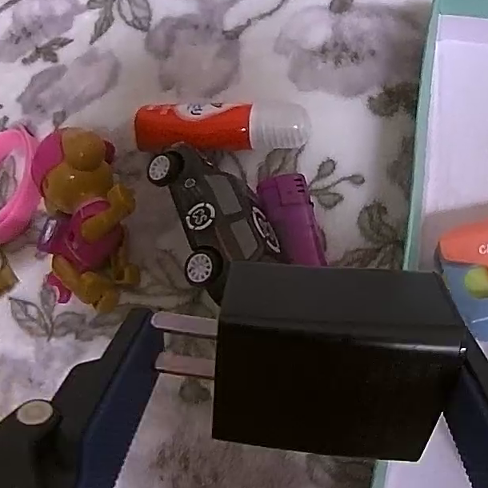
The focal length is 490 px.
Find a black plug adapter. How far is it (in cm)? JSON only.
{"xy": [336, 358], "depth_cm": 9.2}
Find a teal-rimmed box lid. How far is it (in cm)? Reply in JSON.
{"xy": [420, 134], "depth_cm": 17.5}
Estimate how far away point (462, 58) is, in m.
0.215
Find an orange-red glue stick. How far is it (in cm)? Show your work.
Pixel: (220, 126)
Opposite edges: (134, 127), (309, 124)
Size in the image = √((309 − 134)² + (127 − 124)²) = 175 px
Actual size ≈ 7.5 cm
Depth = focal length × actual size / size in the image = 490 × 7.5 / 175 = 21.0 cm
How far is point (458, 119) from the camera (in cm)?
20.3
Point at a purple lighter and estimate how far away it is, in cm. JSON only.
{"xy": [292, 218], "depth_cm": 19.1}
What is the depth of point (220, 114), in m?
0.203
